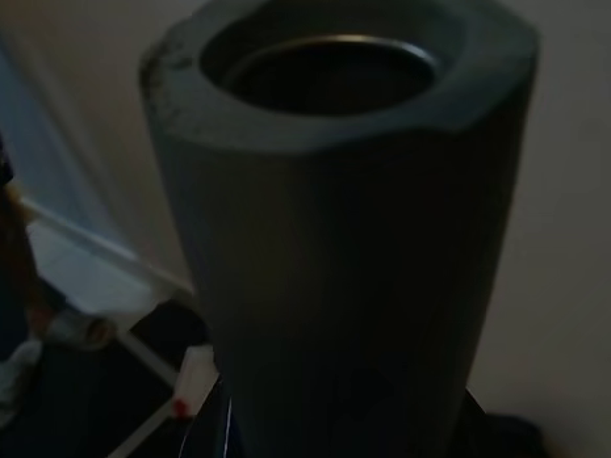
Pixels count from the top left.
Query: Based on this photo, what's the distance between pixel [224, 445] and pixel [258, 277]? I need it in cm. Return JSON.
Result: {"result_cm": 3.2}
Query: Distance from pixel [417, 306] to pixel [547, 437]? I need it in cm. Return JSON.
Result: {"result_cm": 80.3}
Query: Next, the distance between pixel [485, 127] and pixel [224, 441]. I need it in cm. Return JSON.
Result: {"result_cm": 5.0}
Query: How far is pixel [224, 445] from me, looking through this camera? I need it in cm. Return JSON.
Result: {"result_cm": 6.9}
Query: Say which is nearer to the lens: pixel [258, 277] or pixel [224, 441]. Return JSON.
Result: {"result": "pixel [258, 277]"}
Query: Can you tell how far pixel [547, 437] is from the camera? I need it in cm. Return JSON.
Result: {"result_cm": 73.6}
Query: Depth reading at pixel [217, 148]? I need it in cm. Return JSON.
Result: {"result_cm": 4.3}
